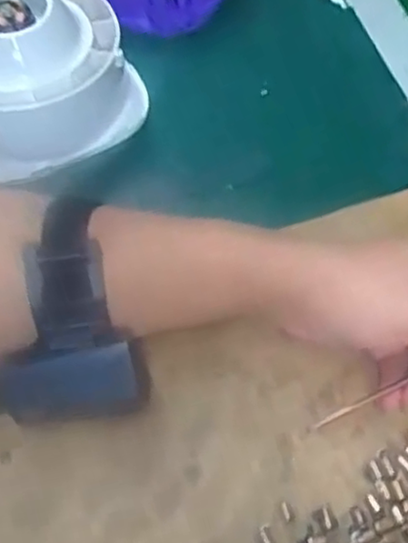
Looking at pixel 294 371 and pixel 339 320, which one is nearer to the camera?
pixel 339 320

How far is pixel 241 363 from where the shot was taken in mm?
370

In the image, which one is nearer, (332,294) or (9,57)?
(332,294)

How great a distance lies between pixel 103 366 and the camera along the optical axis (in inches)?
13.18

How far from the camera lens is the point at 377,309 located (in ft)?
1.041

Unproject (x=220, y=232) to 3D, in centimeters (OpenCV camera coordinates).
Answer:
(0.8, -1.9, 32.7)

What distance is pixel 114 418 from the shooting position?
1.119 feet

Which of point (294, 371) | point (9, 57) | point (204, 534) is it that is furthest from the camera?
point (9, 57)

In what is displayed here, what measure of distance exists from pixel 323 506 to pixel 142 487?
9.2 cm

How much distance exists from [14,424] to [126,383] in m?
0.061

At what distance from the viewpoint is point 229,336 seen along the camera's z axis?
38.1 centimetres

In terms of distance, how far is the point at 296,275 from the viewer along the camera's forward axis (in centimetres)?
32.4

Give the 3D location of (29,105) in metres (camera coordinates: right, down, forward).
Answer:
(-0.103, -0.098, 0.422)

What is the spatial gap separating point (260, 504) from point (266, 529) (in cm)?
1.4

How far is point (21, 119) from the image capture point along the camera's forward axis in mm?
428

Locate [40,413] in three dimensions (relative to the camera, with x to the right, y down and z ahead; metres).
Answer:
(-0.083, 0.073, 0.341)

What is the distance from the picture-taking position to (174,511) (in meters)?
0.325

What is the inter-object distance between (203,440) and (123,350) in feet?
0.212

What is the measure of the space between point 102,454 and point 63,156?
213 mm

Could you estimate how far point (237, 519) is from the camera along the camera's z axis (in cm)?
32.3

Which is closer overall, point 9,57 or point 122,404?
point 122,404

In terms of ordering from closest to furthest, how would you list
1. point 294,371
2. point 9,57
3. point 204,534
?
point 204,534, point 294,371, point 9,57

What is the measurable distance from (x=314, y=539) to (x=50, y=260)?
18.9 centimetres
